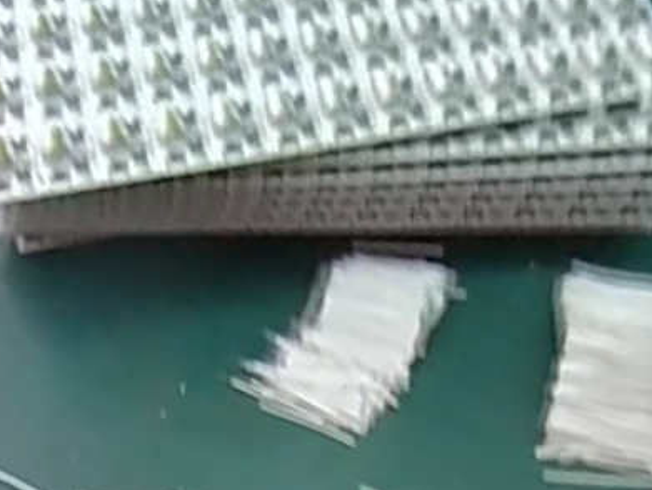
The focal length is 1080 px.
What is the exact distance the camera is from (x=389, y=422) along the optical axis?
1.397 feet

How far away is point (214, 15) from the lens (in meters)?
0.470

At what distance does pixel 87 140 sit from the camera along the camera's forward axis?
422 millimetres

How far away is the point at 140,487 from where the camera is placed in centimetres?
40.8

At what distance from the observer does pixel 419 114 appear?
43.6cm

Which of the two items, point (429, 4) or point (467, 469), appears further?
point (429, 4)

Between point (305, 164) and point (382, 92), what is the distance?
0.043 metres

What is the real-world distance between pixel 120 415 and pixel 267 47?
16.5 centimetres

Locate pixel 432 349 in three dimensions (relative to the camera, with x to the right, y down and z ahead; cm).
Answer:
(4.4, 4.3, 44.8)

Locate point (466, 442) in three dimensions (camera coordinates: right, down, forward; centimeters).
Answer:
(5.4, 7.7, 42.1)

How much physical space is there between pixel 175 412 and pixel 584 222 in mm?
192

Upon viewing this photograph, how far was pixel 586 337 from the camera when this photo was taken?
43.1 centimetres

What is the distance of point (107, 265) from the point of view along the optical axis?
48.5 cm

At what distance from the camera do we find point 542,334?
0.450m

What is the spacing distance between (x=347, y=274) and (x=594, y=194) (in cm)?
10.9

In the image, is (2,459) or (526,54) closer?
(2,459)

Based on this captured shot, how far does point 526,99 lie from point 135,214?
0.550 ft

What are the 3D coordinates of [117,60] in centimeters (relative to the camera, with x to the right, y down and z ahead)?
(-8.7, -7.7, 45.1)

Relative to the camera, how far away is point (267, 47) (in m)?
0.457
